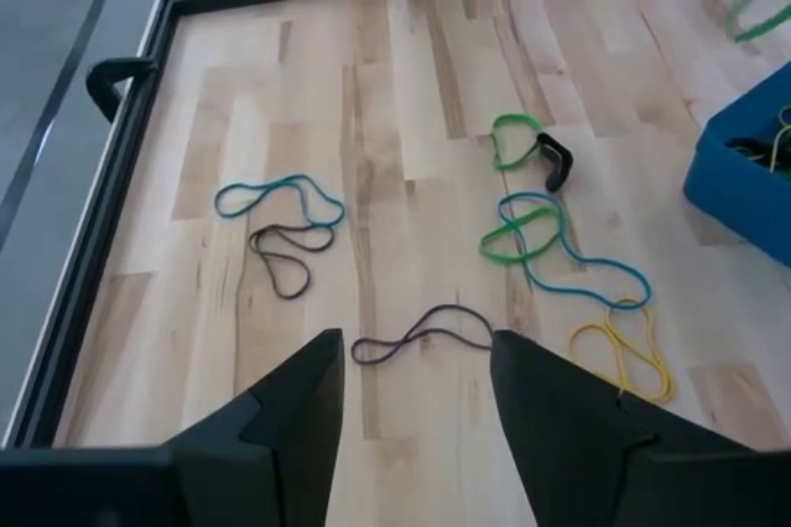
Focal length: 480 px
**Question:** how far ahead of the gripper tips is the blue bin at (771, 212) along its axis
(Unit: centimetres)
**Answer:** Estimated 22.3 cm.

**Question:** By how much, and which way, is the blue bin off to the side of the gripper (centimetres)?
**Answer:** 26.3 cm to the right.

